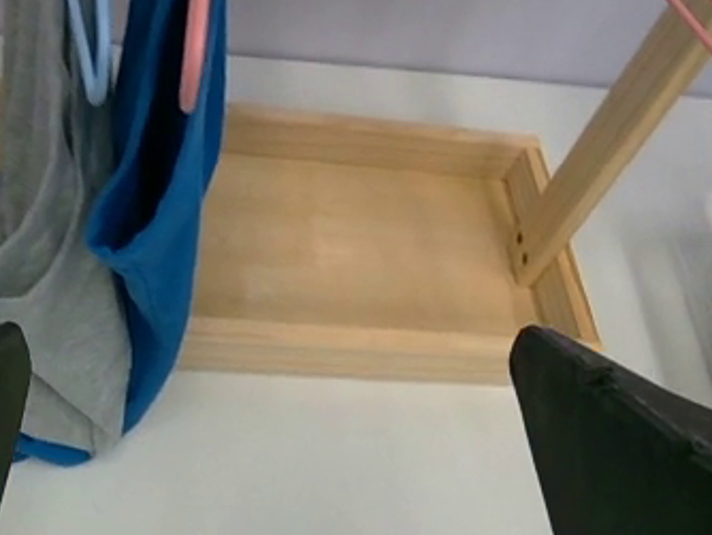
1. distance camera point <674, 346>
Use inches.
I'd estimate 29.6 inches.
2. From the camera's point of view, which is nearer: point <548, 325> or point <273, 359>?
It's point <273, 359>.
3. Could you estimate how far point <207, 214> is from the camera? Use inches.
The depth is 27.4 inches.
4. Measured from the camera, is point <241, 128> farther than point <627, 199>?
No.
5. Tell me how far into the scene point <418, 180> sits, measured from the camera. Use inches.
Roughly 30.8 inches.
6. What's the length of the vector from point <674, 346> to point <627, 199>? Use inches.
About 6.6 inches, straight-line.
